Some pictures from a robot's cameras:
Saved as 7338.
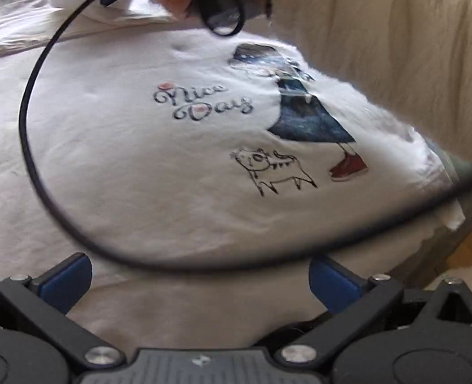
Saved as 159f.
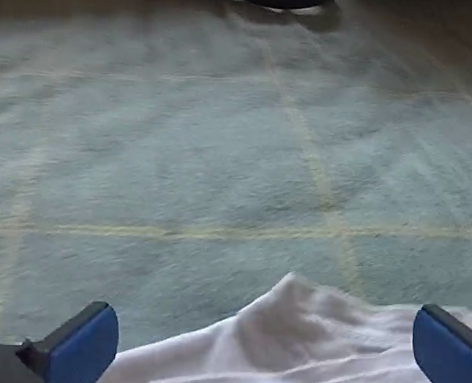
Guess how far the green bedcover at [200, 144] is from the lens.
approximately 31.3 centimetres

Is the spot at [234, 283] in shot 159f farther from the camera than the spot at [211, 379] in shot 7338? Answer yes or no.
yes

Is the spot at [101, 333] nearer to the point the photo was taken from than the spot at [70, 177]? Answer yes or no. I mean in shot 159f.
yes

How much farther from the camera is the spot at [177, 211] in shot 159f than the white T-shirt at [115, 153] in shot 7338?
6.1 centimetres

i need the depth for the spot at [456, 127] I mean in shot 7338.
approximately 20.9 centimetres

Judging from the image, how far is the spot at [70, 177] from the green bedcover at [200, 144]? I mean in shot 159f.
approximately 7.8 centimetres

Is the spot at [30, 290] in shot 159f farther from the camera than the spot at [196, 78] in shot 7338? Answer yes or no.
no

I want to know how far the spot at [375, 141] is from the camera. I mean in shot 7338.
approximately 27.3 centimetres

